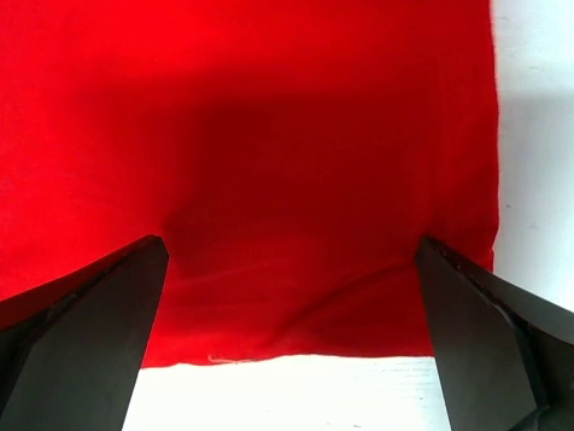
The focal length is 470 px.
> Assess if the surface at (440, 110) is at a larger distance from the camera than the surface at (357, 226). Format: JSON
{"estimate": false}
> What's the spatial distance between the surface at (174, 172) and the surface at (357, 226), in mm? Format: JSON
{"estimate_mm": 57}
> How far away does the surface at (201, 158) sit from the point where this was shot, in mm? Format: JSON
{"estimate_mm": 136}
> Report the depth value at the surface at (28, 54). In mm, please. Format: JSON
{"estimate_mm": 124}
